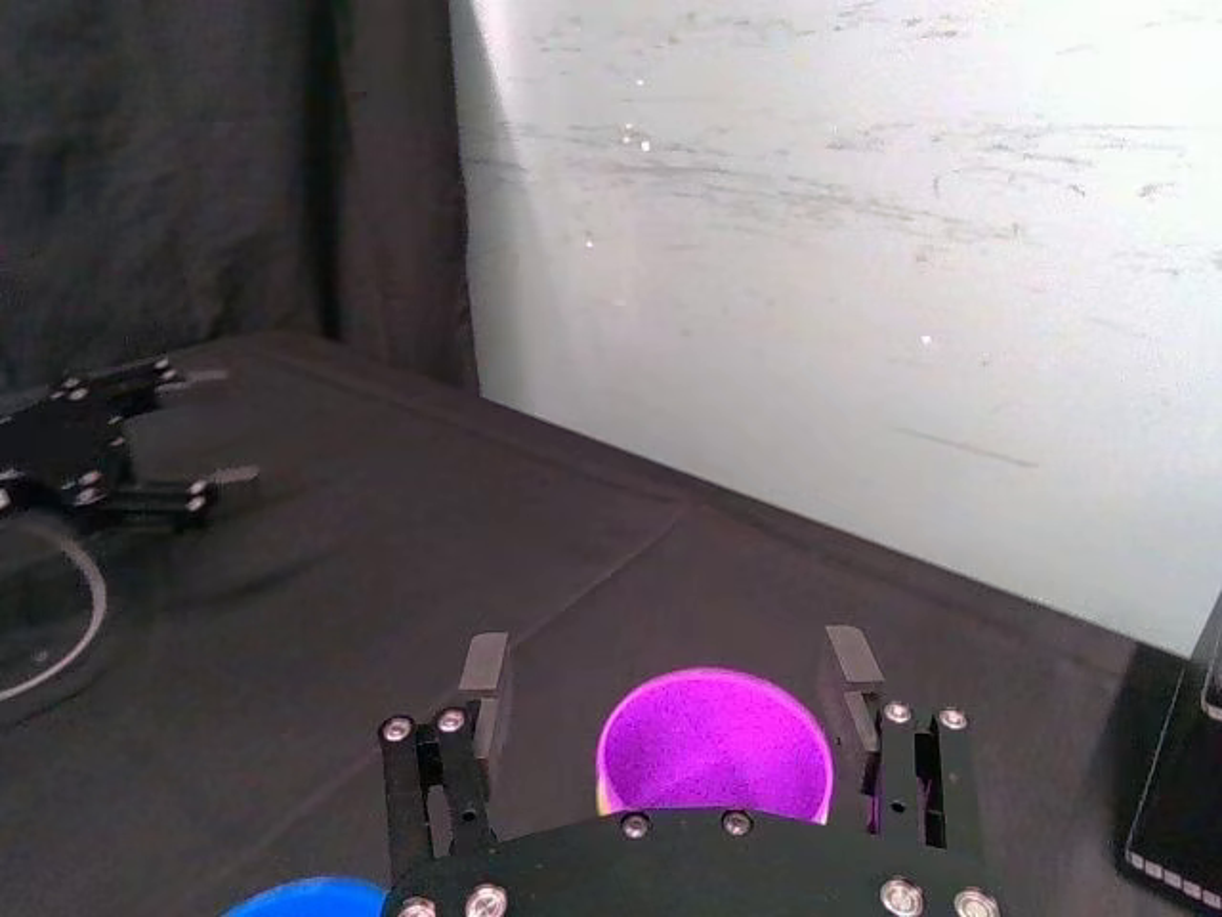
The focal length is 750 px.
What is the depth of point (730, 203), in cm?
72.4
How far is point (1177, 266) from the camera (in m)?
0.512
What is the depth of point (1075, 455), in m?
0.600
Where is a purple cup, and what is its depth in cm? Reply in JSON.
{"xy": [701, 736], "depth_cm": 23.9}
